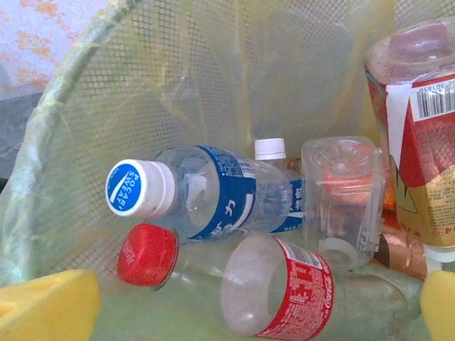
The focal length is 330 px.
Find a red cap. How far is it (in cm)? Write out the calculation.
Position in the image: (150, 249)
Edge pixels: (138, 284), (158, 226)
Size in the image = √((158 - 138)² + (284 - 226)²) = 61 px
Physical size ≈ 3.0 cm
Depth = focal length × physical size / size in the image = 330 × 3.0 / 61 = 16.2 cm
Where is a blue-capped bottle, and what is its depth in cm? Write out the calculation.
Position in the image: (201, 191)
Edge pixels: (194, 146), (202, 238)
Size in the image = √((202 - 194)² + (238 - 146)²) = 92 px
Physical size ≈ 5.7 cm
Depth = focal length × physical size / size in the image = 330 × 5.7 / 92 = 20.4 cm
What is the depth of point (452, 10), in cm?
18.0
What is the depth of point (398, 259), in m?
0.295
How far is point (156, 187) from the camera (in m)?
0.167
